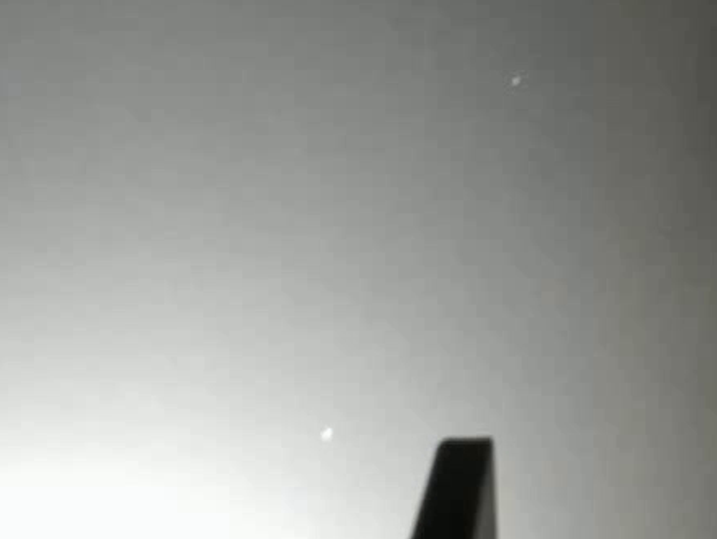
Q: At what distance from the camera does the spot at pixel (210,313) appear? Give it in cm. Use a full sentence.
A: The z-distance from the camera to the spot at pixel (210,313) is 23.0 cm.
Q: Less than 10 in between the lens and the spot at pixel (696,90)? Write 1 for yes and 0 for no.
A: 1
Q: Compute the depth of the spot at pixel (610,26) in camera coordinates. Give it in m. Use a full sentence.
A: Looking through the camera, the spot at pixel (610,26) is about 0.196 m away.
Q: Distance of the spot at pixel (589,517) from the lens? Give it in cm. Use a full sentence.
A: The range from the camera to the spot at pixel (589,517) is 22.5 cm.
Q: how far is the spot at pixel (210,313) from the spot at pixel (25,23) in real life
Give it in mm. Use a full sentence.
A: Measured point to point, the spot at pixel (25,23) and the spot at pixel (210,313) are 58 mm apart.
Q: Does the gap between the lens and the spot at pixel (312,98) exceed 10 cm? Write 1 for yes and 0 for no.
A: 1
